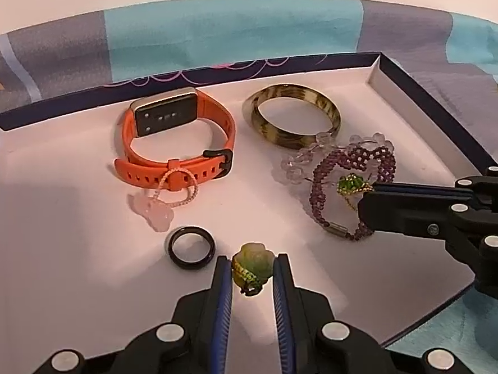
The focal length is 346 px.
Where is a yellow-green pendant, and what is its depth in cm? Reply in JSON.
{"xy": [251, 270], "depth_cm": 12.1}
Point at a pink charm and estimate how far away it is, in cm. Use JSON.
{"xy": [157, 212], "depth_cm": 16.6}
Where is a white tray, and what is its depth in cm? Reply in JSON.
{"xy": [34, 209], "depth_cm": 16.1}
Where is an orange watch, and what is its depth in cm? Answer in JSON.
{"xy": [174, 142], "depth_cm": 20.5}
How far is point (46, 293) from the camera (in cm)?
13.4
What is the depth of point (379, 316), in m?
0.146
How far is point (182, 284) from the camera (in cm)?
14.8
